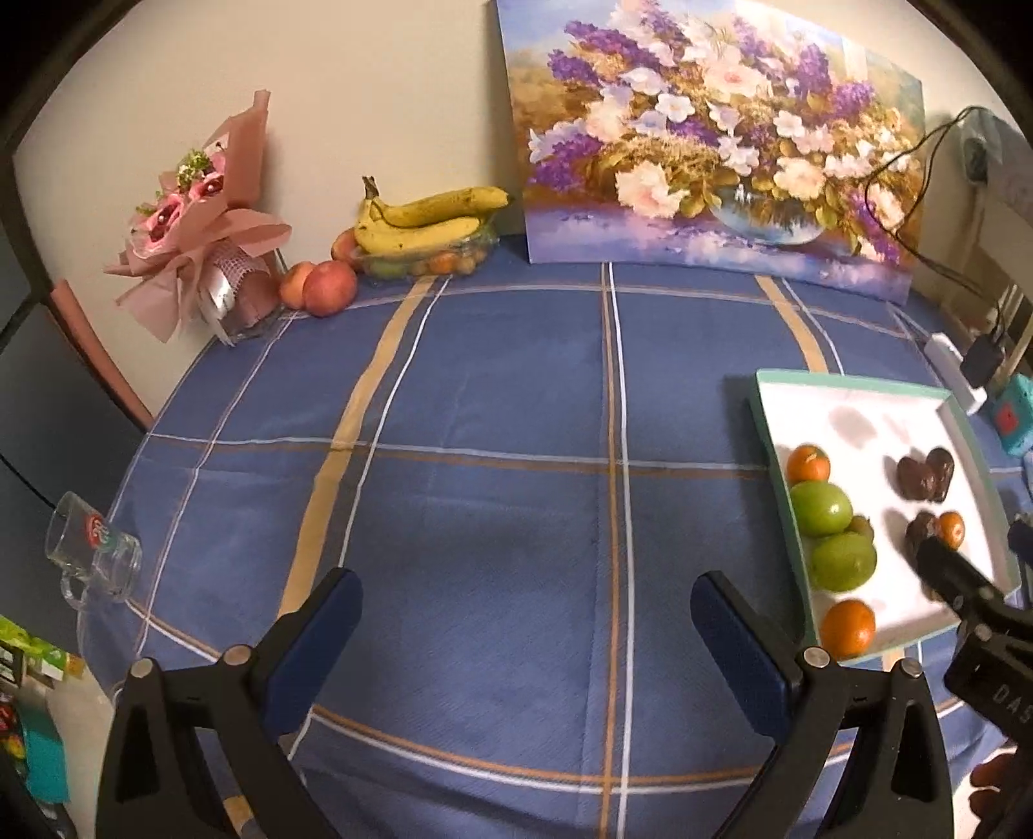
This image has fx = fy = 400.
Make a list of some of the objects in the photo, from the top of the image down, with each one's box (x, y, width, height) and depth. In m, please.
1. yellow banana: [354, 181, 128, 74]; 0.426 m
2. yellow banana: [374, 187, 135, 41]; 0.406 m
3. clear fruit bowl: [353, 221, 145, 62]; 0.444 m
4. red apple: [331, 228, 29, 44]; 0.457 m
5. red apple: [303, 260, 55, 57]; 0.426 m
6. green fruit: [368, 260, 40, 20]; 0.458 m
7. red apple: [280, 261, 35, 49]; 0.445 m
8. green fruit: [790, 481, 64, 56]; 0.200 m
9. green fruit: [809, 532, 68, 60]; 0.177 m

